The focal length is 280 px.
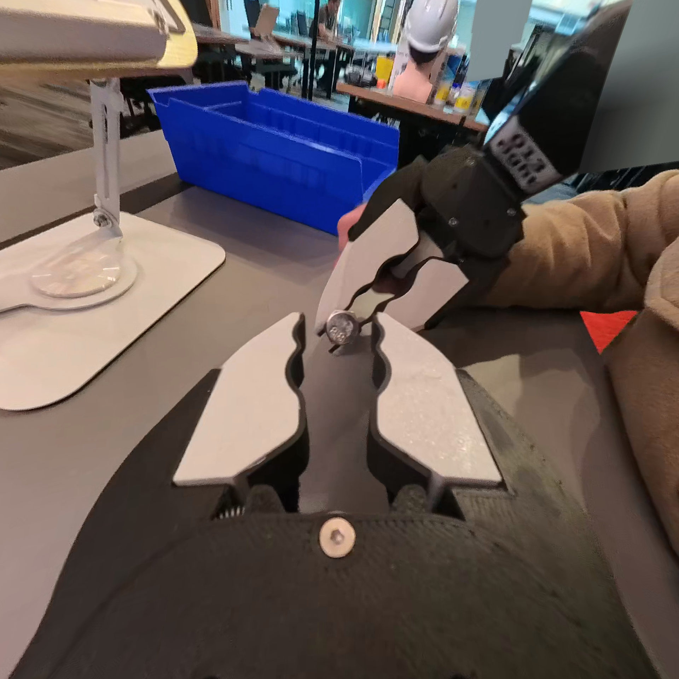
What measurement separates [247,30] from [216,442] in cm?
693.5

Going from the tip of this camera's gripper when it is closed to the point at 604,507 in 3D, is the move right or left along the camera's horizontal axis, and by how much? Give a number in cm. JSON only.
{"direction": "right", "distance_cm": 19.1}

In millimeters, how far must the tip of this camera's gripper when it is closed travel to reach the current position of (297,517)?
101

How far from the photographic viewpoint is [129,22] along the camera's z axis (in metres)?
0.172

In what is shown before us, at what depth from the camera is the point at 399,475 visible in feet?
0.225

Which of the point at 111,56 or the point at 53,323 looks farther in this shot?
the point at 53,323

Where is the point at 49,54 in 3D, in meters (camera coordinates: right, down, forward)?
(-0.154, -0.151, 0.151)

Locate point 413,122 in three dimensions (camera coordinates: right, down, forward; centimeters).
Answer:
(37.1, -108.1, 141.9)

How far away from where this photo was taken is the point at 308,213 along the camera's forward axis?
0.384m

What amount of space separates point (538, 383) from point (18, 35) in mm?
416

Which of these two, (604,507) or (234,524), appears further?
(604,507)

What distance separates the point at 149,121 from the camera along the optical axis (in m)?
2.298

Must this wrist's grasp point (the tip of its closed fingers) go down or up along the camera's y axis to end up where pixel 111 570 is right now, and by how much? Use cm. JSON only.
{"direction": "down", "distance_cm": 4.9}

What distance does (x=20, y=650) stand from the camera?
0.393ft

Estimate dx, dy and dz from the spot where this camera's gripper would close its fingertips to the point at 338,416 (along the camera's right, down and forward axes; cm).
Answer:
(-0.1, 6.9, 7.4)

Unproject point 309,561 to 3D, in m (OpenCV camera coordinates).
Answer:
(-0.005, 0.036, 0.046)

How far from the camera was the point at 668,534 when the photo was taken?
0.623 ft

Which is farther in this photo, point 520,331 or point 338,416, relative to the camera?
point 520,331

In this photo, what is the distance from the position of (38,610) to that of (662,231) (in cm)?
50.8

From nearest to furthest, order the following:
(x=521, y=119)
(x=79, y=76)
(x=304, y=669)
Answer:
1. (x=304, y=669)
2. (x=521, y=119)
3. (x=79, y=76)

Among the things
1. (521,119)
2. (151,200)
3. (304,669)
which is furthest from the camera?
(151,200)

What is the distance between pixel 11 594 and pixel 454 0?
6.059 feet

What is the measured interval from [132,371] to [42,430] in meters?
0.056

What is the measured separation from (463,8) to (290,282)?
17.274 feet

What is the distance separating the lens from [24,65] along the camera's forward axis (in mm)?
146

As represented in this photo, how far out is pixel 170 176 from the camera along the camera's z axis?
428 millimetres

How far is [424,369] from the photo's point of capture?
0.092 meters
